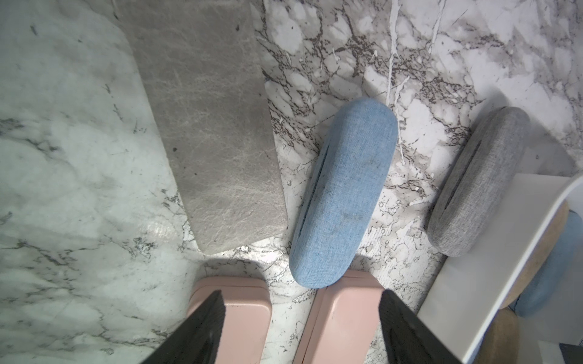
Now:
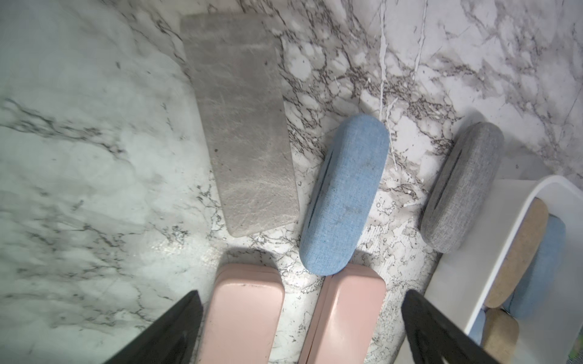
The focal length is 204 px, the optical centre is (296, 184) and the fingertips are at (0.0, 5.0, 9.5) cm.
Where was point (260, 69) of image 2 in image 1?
[229, 36]
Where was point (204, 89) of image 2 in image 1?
[151, 66]
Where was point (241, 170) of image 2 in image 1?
[210, 174]
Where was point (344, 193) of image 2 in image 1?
[342, 197]
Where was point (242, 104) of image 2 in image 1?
[207, 86]
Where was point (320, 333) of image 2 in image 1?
[315, 342]
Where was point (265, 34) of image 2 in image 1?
out of view
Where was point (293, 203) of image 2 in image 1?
[279, 212]
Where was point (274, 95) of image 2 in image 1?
[251, 74]
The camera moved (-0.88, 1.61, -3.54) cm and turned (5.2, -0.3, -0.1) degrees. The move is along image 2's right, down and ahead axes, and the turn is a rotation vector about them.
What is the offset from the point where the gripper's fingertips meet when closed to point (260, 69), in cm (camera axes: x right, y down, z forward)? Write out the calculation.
Same point in image 1: (229, 36)
Lens distortion: small
With the camera's turn undone = (229, 36) rotated by (-5.2, 0.3, 0.1) degrees = (234, 63)
Shift in x = 234 - 260 = -26 px
Pixels from centre = 234 - 296 = -62 px
Depth = (focal length × move right - pixels from centre × move ahead) / shift = (204 × (-0.88) - (-62) × (-3.54)) / (-26) = (-179.52 - 219.48) / (-26) = -399 / (-26) = 15.3 cm
Right of the camera ≈ -2.7 cm
Down from the camera ≈ -8.1 cm
Offset = (right, down, depth) - fingertips = (-2.7, -8.1, 15.3) - (0.0, 5.0, 9.5) = (-2.7, -13.1, 5.8) cm
Would closing now pinch that exact spot? no
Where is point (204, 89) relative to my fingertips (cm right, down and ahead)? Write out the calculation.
Same point in image 1: (151, 66)
Lens distortion: small
With the camera's turn undone = (151, 66) rotated by (-5.2, 0.3, 0.1) degrees = (159, 90)
Shift in x = 159 - 204 = -45 px
Pixels from centre = 159 - 296 = -137 px
Depth = (focal length × move right - pixels from centre × move ahead) / shift = (204 × (-0.88) - (-137) × (-3.54)) / (-45) = (-179.52 - 484.98) / (-45) = -664.5 / (-45) = 14.8 cm
Right of the camera ≈ -6.7 cm
Down from the camera ≈ -6.5 cm
Offset = (right, down, depth) - fingertips = (-6.7, -6.5, 14.8) - (0.0, 5.0, 9.5) = (-6.7, -11.5, 5.3) cm
Would closing now pinch that exact spot? no
